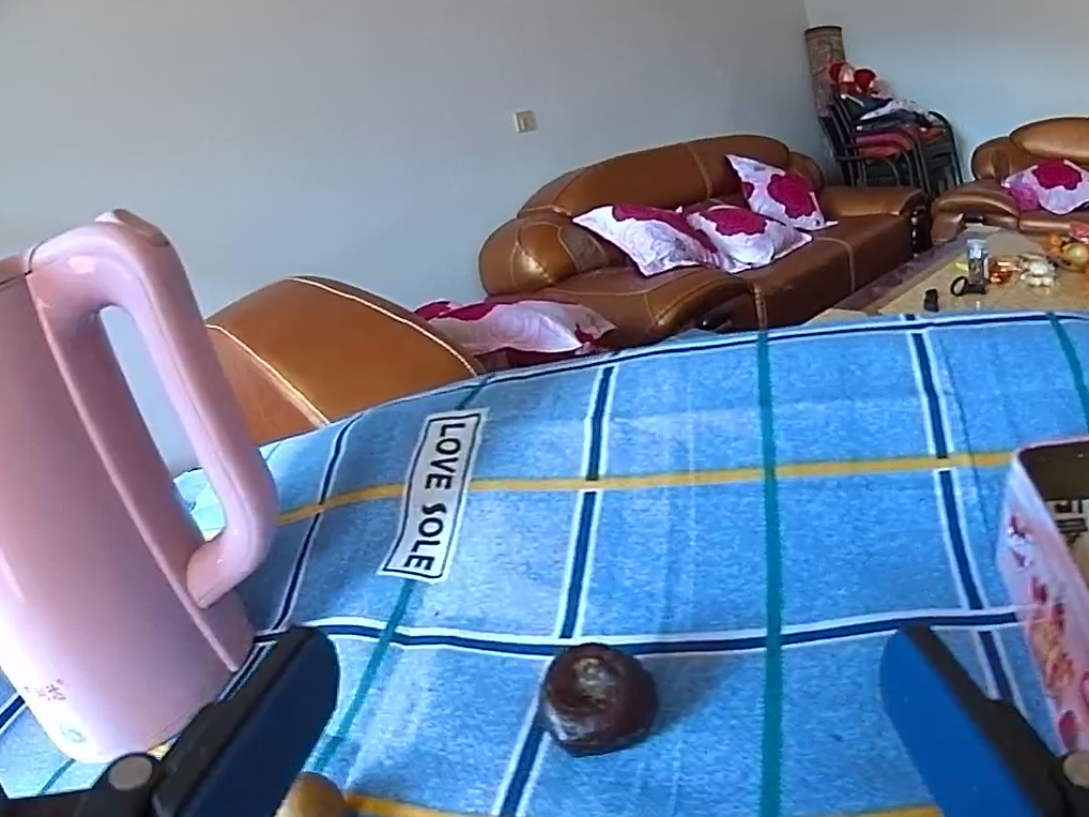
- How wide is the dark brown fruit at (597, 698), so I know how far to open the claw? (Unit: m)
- That'd be about 0.038 m.
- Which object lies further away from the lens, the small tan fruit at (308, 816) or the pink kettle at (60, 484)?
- The pink kettle.
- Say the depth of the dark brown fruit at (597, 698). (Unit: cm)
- About 19.2 cm.
